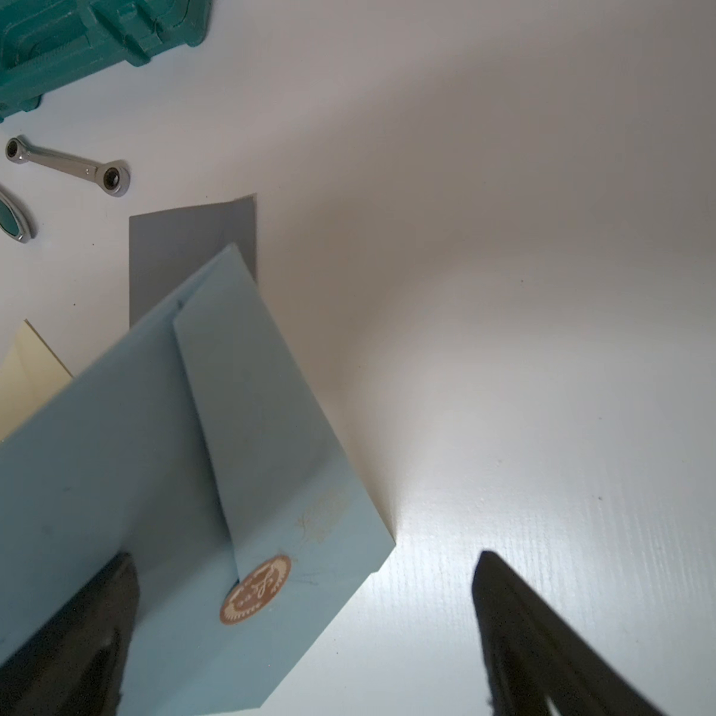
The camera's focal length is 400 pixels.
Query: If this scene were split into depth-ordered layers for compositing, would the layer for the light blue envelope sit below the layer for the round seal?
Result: no
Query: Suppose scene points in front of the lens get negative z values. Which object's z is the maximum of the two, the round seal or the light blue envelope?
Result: the light blue envelope
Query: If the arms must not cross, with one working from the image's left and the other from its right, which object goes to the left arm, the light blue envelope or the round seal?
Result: the light blue envelope
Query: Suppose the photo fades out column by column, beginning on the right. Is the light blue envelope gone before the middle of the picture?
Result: no
